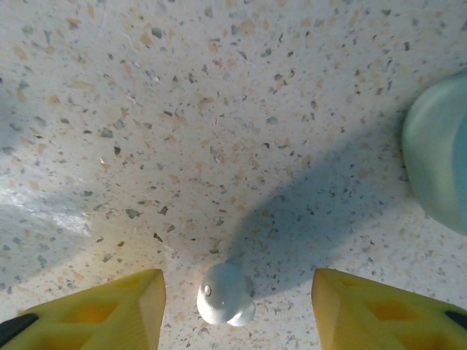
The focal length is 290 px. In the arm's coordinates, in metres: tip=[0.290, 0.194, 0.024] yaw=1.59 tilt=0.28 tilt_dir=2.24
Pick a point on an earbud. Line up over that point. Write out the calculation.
Earbud: at (225, 294)
Where the gripper would land: (236, 276)
Offset right in the picture ≈ -0.004 m
Offset up in the picture ≈ -0.004 m
Picture right, in the arm's axes = (cos(yaw), sin(yaw)) = (cos(1.59), sin(1.59)) = (-0.019, 1.000)
Picture up, in the arm's axes = (-sin(yaw), cos(yaw)) = (-1.000, -0.019)
Move = offset right * picture right + offset up * picture up = -0.004 * (-0.019, 1.000) + (-0.004) * (-1.000, -0.019) = (0.004, -0.004) m
Goal = tip + move = (0.290, 0.194) + (0.004, -0.004) = (0.294, 0.190) m
Distance to move = sqrt(0.004^2 + (-0.004)^2) = 0.006 m
Lined up before moving (within 0.02 m)? 0.006 < 0.02, so yes
